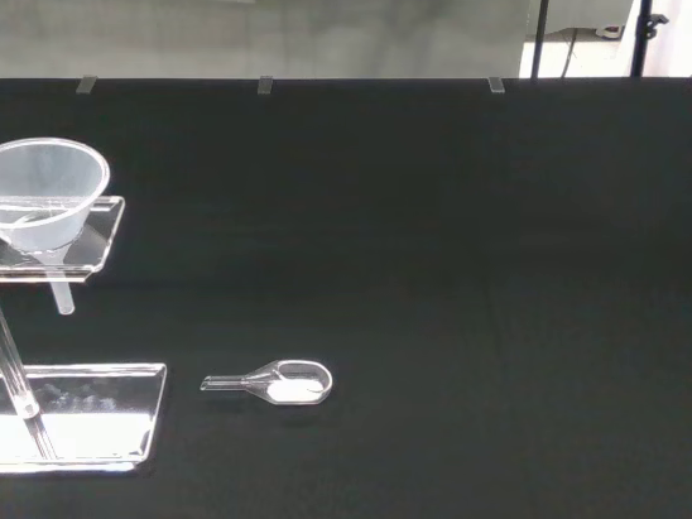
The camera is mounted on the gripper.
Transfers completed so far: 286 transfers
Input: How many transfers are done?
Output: 286 transfers are done so far.
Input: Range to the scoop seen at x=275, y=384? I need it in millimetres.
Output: Approx. 634mm.
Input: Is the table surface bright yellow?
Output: No, it's black.
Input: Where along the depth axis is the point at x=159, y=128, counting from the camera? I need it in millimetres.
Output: Approx. 960mm.
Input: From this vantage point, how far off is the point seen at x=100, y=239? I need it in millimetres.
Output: Approx. 492mm.
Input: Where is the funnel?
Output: The funnel is on a clear tray at the left.
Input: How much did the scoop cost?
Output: Can't tell from the photo.
